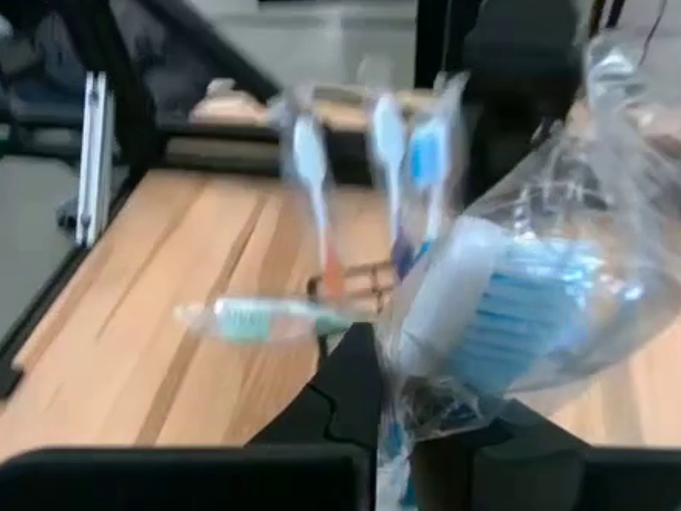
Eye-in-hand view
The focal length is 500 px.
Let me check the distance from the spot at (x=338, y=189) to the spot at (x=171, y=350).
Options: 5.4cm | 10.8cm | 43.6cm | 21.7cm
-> 21.7cm
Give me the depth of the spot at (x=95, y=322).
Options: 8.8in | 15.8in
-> 15.8in
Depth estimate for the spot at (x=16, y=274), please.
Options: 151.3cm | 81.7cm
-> 151.3cm
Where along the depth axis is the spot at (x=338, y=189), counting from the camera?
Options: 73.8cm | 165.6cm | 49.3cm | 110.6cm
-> 49.3cm
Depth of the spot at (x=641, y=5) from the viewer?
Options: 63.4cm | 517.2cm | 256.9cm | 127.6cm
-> 256.9cm
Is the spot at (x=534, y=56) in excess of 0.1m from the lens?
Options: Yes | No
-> Yes
